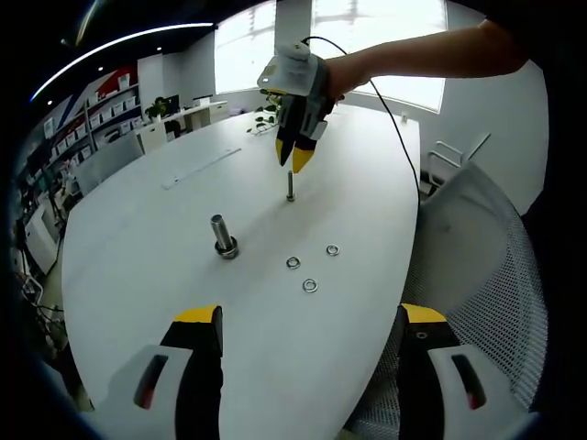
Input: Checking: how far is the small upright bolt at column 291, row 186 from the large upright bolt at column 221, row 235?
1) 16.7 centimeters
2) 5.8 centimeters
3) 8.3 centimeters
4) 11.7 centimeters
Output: 1
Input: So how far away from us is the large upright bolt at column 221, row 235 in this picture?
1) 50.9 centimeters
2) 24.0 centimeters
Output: 2
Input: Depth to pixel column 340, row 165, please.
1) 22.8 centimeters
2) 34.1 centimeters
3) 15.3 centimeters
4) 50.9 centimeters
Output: 4
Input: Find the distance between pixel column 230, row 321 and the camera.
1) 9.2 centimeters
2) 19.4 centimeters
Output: 2
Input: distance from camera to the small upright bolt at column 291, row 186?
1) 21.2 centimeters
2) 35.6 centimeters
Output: 2
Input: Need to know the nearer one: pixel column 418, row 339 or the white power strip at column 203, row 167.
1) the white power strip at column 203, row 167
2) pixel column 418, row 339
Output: 2
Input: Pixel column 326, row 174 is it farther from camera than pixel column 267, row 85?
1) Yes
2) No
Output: 1
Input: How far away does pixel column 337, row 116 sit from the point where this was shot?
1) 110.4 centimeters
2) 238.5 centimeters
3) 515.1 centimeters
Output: 1
